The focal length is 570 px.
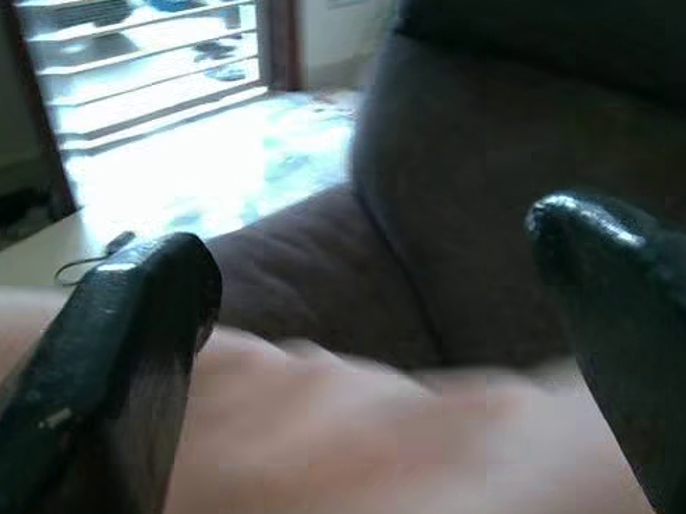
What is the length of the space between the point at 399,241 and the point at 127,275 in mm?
511

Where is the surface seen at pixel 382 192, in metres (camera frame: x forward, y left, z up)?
(0.585, -0.040, 0.067)

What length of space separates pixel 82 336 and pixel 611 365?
7.2 centimetres

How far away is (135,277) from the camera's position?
7.0 cm

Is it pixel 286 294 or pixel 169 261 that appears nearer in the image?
pixel 169 261

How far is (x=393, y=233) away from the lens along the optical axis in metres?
0.580

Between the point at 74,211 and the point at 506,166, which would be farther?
the point at 74,211

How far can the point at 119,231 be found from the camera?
3.261 feet

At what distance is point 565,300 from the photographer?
0.317 feet

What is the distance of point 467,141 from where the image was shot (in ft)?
1.694

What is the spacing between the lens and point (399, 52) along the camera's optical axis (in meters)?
0.578

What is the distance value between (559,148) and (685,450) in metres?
0.447

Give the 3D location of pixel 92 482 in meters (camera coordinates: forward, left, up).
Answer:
(0.060, 0.028, -0.025)

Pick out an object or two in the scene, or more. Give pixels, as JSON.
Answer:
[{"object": "pillow", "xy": [350, 443]}]

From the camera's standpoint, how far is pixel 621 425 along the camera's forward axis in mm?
84

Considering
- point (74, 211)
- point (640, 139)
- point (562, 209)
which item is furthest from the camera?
point (74, 211)

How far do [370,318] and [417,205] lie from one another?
4.69 inches

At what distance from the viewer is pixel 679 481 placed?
7.1 centimetres
